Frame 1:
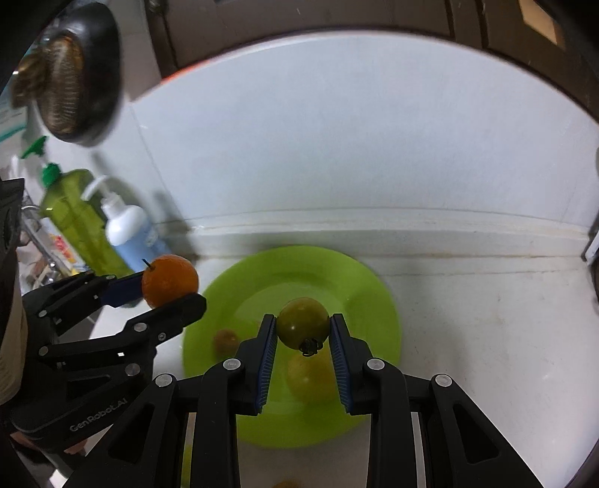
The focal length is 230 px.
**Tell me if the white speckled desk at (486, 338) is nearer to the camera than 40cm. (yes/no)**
yes

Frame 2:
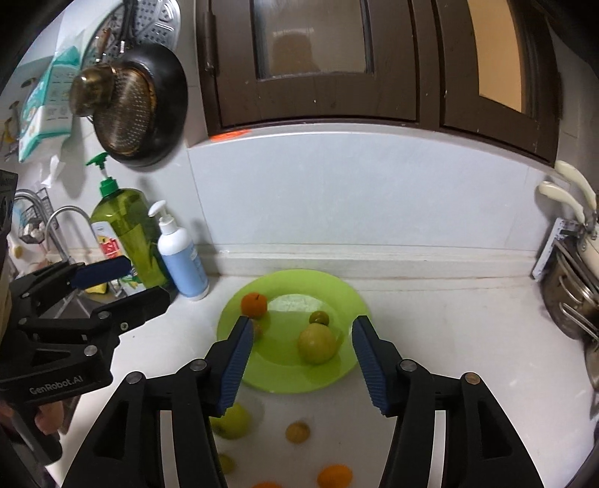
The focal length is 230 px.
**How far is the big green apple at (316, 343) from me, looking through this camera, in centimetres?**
approx. 26.2cm

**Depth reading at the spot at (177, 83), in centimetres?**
approx. 22.2cm

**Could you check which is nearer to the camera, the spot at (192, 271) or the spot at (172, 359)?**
the spot at (172, 359)

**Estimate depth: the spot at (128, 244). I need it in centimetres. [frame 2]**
approx. 28.6cm

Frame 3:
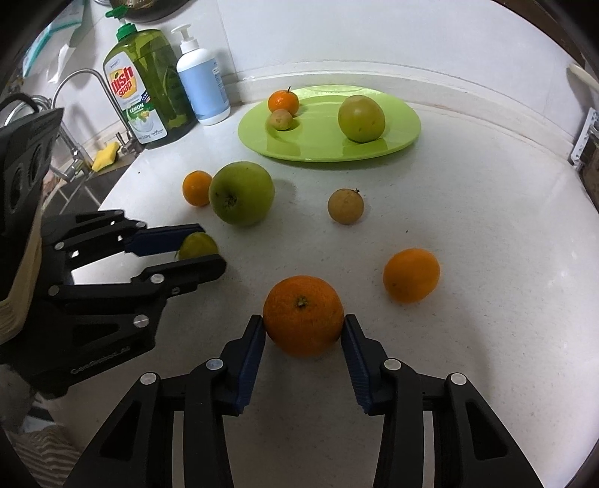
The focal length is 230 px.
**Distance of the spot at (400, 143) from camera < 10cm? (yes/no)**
no

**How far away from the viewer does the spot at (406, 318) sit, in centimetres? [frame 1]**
approx. 22.0cm

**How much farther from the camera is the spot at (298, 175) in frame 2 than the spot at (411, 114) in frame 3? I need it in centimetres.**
10.1cm

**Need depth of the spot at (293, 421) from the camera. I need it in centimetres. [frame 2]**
approx. 22.3cm

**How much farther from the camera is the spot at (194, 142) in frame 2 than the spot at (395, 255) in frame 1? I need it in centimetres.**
4.4cm

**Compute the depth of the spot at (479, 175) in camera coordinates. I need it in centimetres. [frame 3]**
approx. 18.7cm

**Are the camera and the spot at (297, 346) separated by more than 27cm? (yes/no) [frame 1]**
no

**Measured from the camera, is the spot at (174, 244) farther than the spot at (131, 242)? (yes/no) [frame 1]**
yes

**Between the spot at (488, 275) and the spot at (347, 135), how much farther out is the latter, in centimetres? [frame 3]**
approx. 7.5cm

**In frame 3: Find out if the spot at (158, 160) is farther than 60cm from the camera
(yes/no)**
no

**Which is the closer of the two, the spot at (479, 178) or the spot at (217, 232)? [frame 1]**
the spot at (479, 178)

